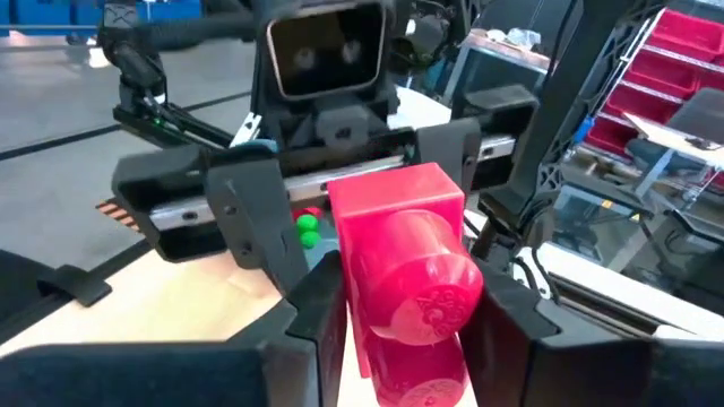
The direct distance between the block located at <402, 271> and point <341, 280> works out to 2.7 cm.
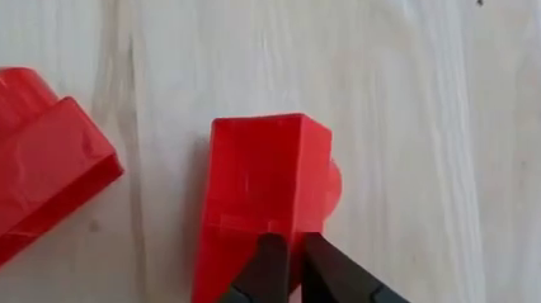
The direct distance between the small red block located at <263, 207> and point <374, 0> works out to 10.4 cm.
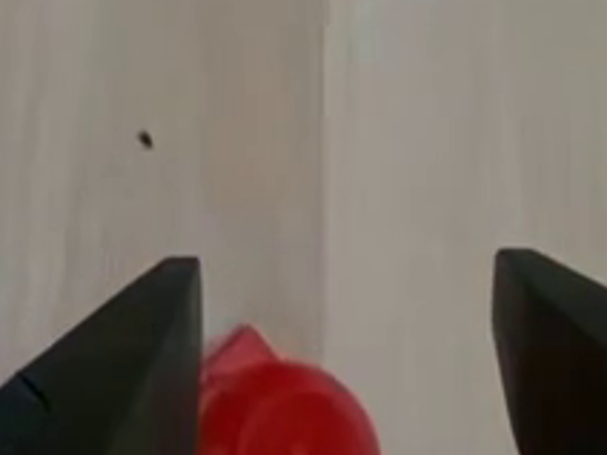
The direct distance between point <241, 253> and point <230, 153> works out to 1.9 cm.
